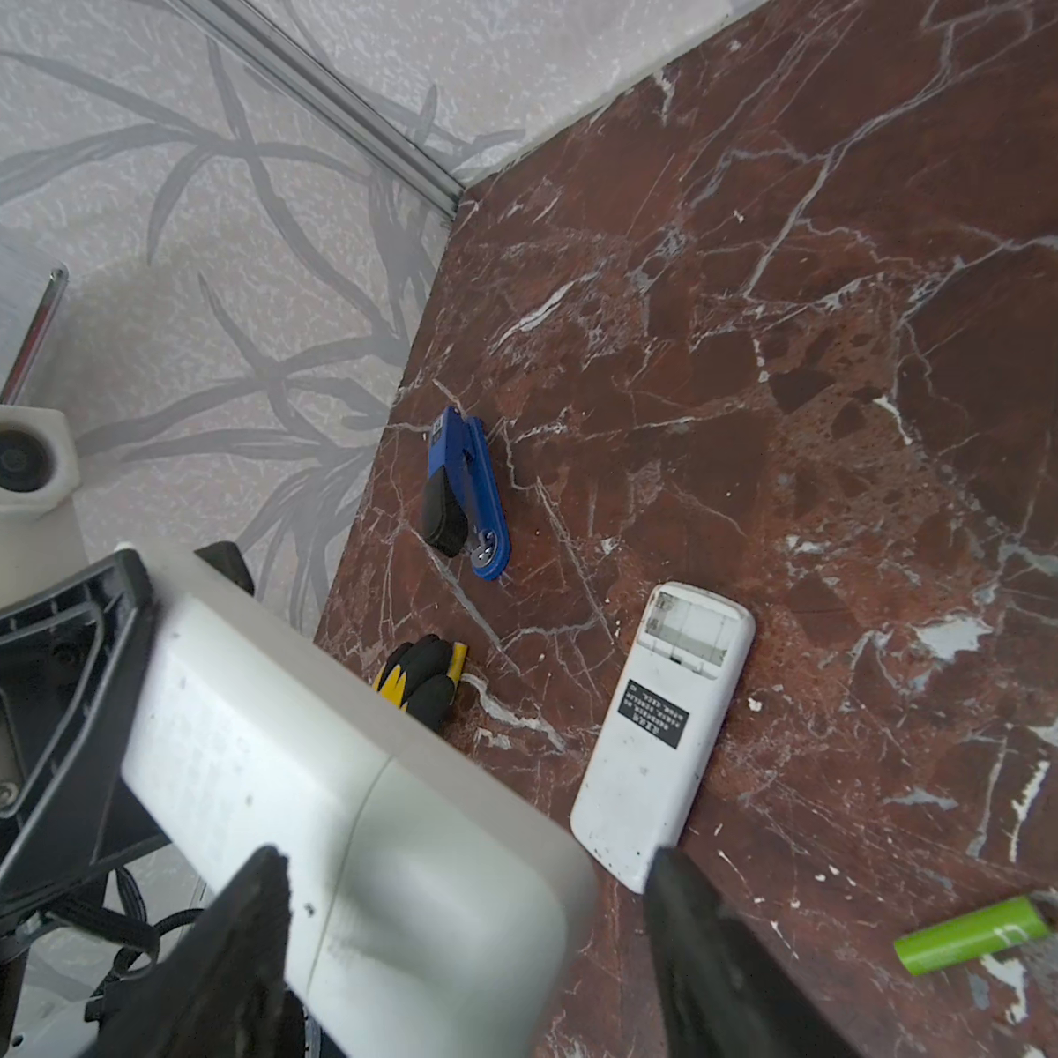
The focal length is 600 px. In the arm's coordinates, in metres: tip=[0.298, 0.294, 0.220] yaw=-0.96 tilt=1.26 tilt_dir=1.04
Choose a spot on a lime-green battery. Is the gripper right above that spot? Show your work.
Lime-green battery: pixel (971, 935)
Where the gripper would land: (451, 875)
Offset right in the image ~ 0.011 m
Offset up in the image ~ -0.007 m
Image right, in the arm's axes = (cos(yaw), sin(yaw)) = (cos(-0.96), sin(-0.96)) = (0.574, -0.819)
Image up, in the arm's axes = (-sin(yaw), cos(yaw)) = (0.819, 0.574)
Move = offset right * image right + offset up * image up = 0.011 * (0.574, -0.819) + (-0.007) * (0.819, 0.574) = (0.001, -0.013) m
Target = tip + move = (0.298, 0.294) + (0.001, -0.013) = (0.299, 0.281) m
Length of the move = sqrt(0.001**2 + (-0.013)**2) = 0.013 m
Lined up (within 0.02 m)? 0.013 < 0.02, so yes
